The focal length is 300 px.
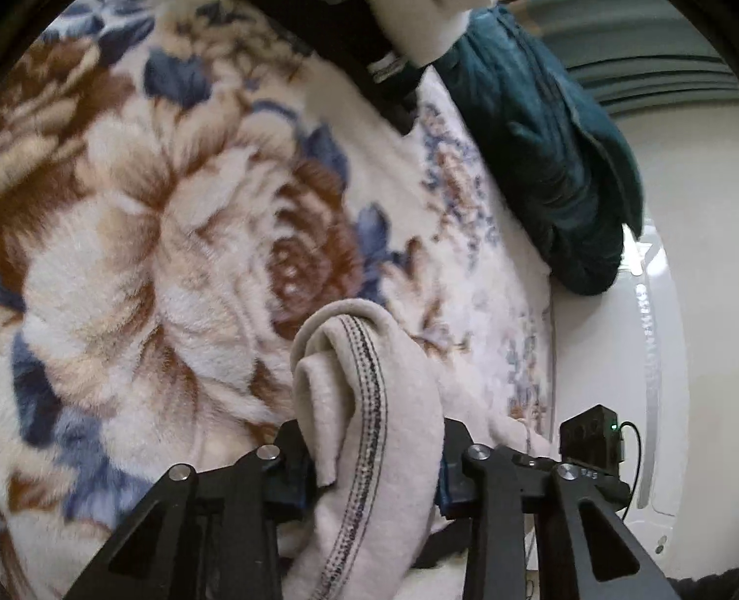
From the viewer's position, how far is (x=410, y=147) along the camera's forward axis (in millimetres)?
260

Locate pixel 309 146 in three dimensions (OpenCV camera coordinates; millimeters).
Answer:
(-36, -91, 161)

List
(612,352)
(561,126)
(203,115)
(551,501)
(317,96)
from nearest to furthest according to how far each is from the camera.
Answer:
(551,501)
(203,115)
(317,96)
(561,126)
(612,352)

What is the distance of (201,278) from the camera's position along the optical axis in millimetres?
106

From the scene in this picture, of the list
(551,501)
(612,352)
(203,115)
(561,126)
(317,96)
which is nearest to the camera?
(551,501)

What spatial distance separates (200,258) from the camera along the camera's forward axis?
0.11 metres

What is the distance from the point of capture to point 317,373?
86 millimetres

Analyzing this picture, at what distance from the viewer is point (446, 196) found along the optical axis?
0.958 feet

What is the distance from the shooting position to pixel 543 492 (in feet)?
0.20

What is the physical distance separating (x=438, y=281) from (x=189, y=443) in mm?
211

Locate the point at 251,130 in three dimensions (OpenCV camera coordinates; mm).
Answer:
(-60, -88, 130)

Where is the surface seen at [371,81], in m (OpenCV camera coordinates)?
(0.001, -0.187, 0.208)

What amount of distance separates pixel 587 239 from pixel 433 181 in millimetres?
514

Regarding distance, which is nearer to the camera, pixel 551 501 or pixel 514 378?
pixel 551 501

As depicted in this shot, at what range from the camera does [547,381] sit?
1.883 feet

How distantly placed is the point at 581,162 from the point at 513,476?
51.5 centimetres

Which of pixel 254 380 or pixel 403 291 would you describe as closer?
pixel 254 380

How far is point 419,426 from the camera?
0.07 metres

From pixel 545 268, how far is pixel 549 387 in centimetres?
28.6

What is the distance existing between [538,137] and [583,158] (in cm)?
11.3

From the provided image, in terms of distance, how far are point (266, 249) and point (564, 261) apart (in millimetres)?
740

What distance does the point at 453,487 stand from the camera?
6.8 cm
